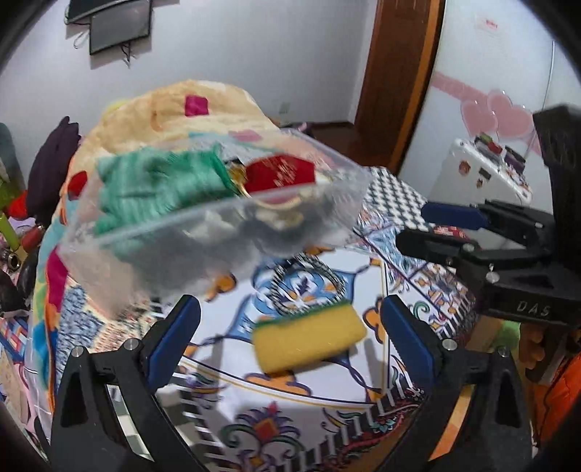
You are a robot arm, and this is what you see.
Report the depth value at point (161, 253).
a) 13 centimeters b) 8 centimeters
a
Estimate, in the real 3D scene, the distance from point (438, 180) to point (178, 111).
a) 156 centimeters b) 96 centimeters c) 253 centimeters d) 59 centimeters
b
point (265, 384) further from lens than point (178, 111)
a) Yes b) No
b
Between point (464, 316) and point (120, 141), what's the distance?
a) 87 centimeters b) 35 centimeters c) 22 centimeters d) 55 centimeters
a
